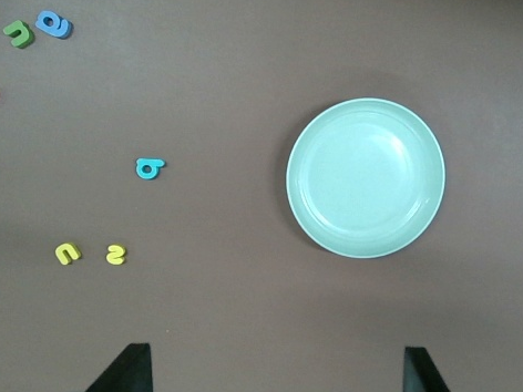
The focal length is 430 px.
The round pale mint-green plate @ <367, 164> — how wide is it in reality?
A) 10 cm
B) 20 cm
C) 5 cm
B
